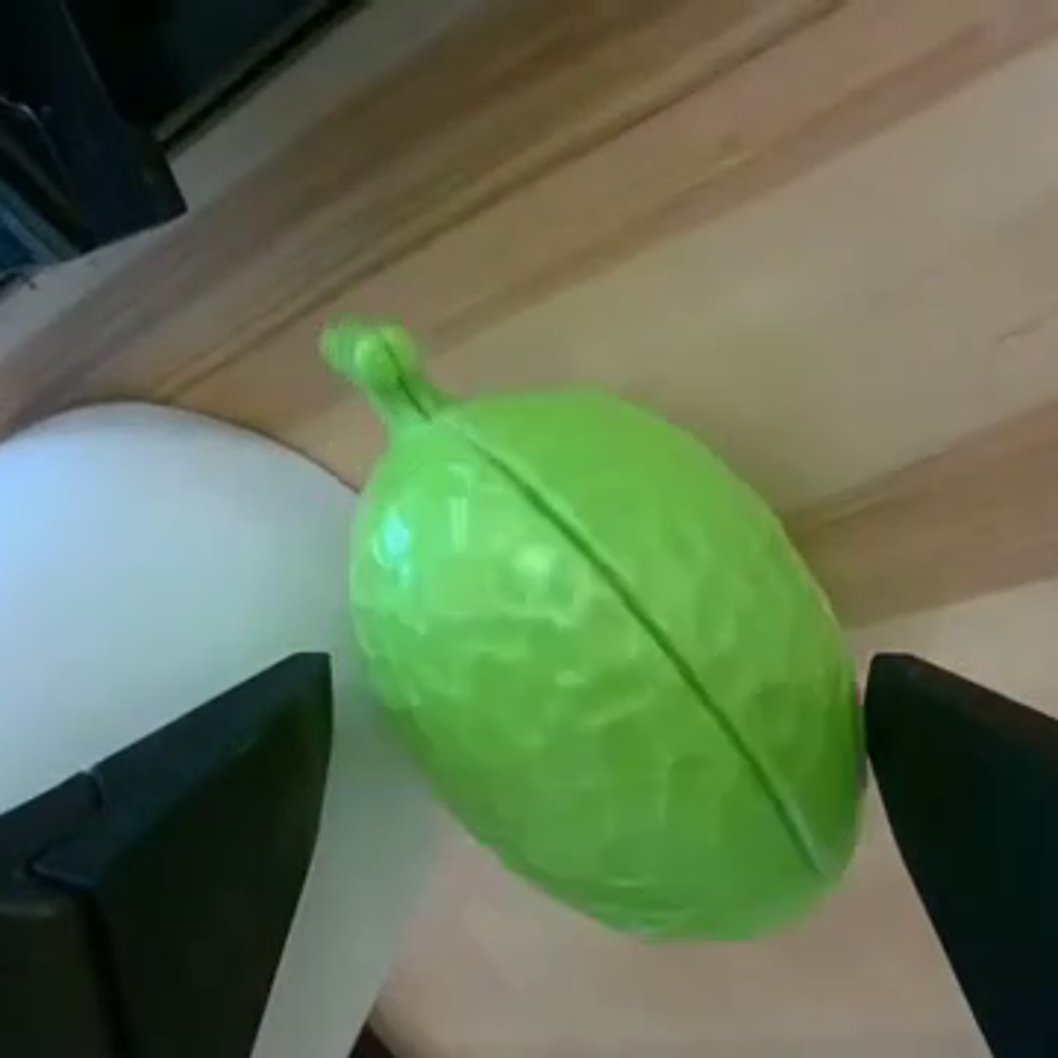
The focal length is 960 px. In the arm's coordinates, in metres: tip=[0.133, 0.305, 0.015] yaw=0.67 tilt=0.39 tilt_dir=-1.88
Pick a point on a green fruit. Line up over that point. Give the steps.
Green fruit: at (603, 706)
Where the gripper would land: (621, 703)
Offset right in the image ≈ 0.002 m
Offset up in the image ≈ 0.014 m
Image right, in the arm's axes = (cos(yaw), sin(yaw)) = (cos(0.67), sin(0.67)) = (0.784, 0.621)
Image up, in the arm's axes = (-sin(yaw), cos(yaw)) = (-0.621, 0.784)
Move = offset right × image right + offset up × image up = 0.002 × (0.784, 0.621) + 0.014 × (-0.621, 0.784) = (-0.007, 0.012) m
Goal = tip + move = (0.133, 0.305) + (-0.007, 0.012) = (0.126, 0.317) m
Length of the move = √((-0.007)² + 0.012²) = 0.014 m
Already lined up (within 0.02 m)? 0.014 < 0.02, so yes
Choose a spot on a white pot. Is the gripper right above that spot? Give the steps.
White pot: at (27, 677)
Where the gripper would land: (621, 703)
Offset right in the image ≈ -0.058 m
Offset up in the image ≈ 0.009 m
Image right, in the arm's axes = (cos(yaw), sin(yaw)) = (cos(0.67), sin(0.67)) = (0.784, 0.621)
Image up, in the arm's axes = (-sin(yaw), cos(yaw)) = (-0.621, 0.784)
Move = offset right × image right + offset up × image up = -0.058 × (0.784, 0.621) + 0.009 × (-0.621, 0.784) = (-0.051, -0.029) m
Goal = tip + move = (0.133, 0.305) + (-0.051, -0.029) = (0.082, 0.276) m
Length of the move = √((-0.051)² + (-0.029)²) = 0.059 m
Lined up (within 0.02 m)? 0.059 ≥ 0.02, so no
